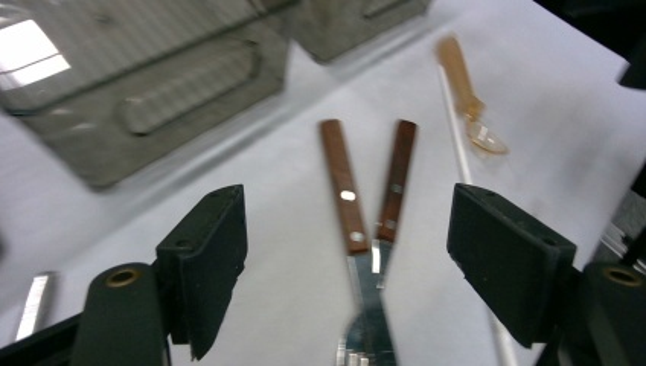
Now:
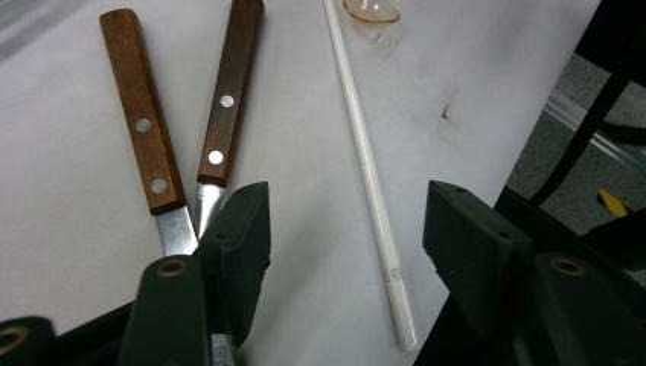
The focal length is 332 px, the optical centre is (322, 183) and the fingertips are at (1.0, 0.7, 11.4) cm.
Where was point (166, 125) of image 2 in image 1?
[359, 199]
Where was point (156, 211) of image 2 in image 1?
[353, 253]
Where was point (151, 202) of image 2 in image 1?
[350, 246]
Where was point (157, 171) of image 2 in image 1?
[355, 226]
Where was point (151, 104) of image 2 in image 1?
[349, 182]
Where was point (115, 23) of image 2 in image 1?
[328, 126]
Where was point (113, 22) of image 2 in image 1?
[327, 125]
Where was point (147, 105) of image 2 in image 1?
[347, 182]
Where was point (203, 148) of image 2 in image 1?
[381, 217]
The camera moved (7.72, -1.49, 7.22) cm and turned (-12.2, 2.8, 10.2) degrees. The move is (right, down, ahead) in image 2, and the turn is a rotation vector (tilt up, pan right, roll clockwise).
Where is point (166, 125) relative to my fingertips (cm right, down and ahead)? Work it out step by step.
Match in image 1: (359, 199)
Lens distortion: small
With the camera's turn undone = (359, 199) rotated by (12.2, -2.8, -10.2) degrees = (339, 123)
Disparity in x = 339 - 166 = 173 px
Pixels from centre = 339 - 322 = 17 px
Depth = (focal length · move right - pixels from centre · move ahead) / disparity = (332 · 7.72 - 17 · 7.22) / 173 = (2563.04 - 122.74) / 173 = 2440.3 / 173 = 14.1 cm
Right of the camera = (x - centre x) · depth / focal length = (166 - 322) · 14.1 / 332 = -6.6 cm
Down from the camera = (y - centre y) · depth / focal length = (125 - 183) · 14.1 / 332 = -2.5 cm
Offset = (right, down, depth) - fingertips = (-6.6, -2.5, 14.1) - (1.0, 0.7, 11.4) = (-7.6, -3.2, 2.7) cm
Is that point where the fingertips would close? no
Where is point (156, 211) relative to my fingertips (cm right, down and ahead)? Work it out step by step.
Match in image 1: (353, 253)
Lens distortion: small
With the camera's turn undone = (353, 253) rotated by (12.2, -2.8, -10.2) degrees = (342, 177)
Disparity in x = 342 - 156 = 186 px
Pixels from centre = 342 - 322 = 20 px
Depth = (focal length · move right - pixels from centre · move ahead) / disparity = (332 · 7.72 - 20 · 7.22) / 186 = (2563.04 - 144.4) / 186 = 2418.64 / 186 = 13.0 cm
Right of the camera = (x - centre x) · depth / focal length = (156 - 322) · 13.0 / 332 = -6.5 cm
Down from the camera = (y - centre y) · depth / focal length = (211 - 183) · 13.0 / 332 = 1.1 cm
Offset = (right, down, depth) - fingertips = (-6.5, 1.1, 13.0) - (1.0, 0.7, 11.4) = (-7.5, 0.4, 1.6) cm
Is that point where the fingertips would close? no
